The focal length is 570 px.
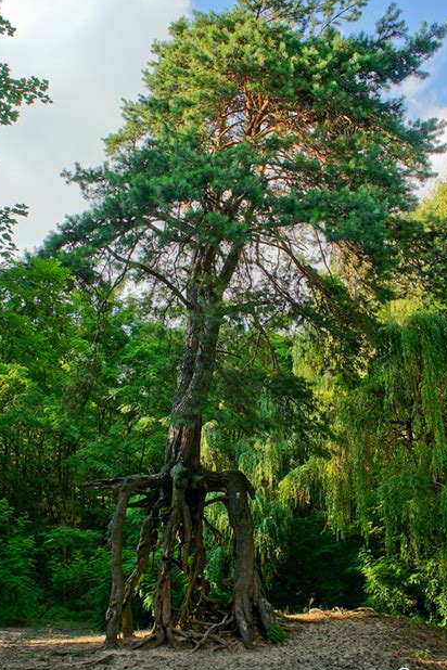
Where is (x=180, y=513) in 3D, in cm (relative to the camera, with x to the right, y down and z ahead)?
(-48, 200, 642)

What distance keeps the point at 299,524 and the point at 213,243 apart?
715 centimetres

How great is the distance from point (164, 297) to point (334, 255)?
2280 mm

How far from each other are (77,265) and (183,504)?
9.65 feet

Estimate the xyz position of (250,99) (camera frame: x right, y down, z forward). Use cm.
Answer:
(34, -299, 713)

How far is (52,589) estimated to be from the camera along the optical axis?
1183 centimetres

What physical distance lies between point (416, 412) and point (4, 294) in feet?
19.1

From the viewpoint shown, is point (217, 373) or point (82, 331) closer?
point (217, 373)

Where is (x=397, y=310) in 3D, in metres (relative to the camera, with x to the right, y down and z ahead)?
(2.72, -0.38, 8.88)

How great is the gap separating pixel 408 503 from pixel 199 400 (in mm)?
2914

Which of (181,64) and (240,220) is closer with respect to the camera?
(240,220)

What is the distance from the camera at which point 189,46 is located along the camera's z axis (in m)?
6.99

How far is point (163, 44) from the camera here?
773 centimetres

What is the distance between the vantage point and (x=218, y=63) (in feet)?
20.7

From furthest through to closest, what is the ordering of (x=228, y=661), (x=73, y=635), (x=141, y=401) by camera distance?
1. (x=141, y=401)
2. (x=73, y=635)
3. (x=228, y=661)

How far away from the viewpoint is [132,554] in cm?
1047

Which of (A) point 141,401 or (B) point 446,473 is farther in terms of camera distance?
(A) point 141,401

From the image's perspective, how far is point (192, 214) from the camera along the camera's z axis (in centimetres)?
537

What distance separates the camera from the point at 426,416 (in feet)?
22.2

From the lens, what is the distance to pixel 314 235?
6869 millimetres

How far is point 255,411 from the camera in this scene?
6.03 metres

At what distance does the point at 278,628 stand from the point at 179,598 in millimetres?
2714

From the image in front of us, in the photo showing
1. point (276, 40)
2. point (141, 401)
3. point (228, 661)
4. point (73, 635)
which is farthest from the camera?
point (141, 401)
